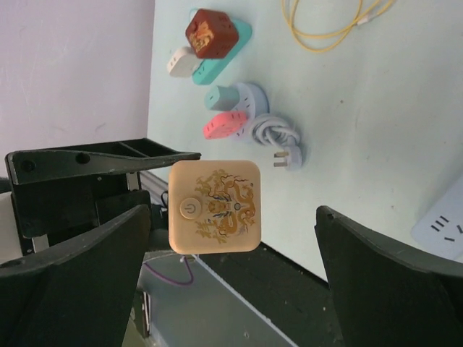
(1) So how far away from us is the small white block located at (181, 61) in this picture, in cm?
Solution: 49.5 cm
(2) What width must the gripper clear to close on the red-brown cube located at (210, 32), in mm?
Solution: 76 mm
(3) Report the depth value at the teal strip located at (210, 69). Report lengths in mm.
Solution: 525 mm
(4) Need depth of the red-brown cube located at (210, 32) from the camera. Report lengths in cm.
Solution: 42.0 cm
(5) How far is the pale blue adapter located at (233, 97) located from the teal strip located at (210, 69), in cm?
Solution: 10.7 cm
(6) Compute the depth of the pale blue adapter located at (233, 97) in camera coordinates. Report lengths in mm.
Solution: 459 mm
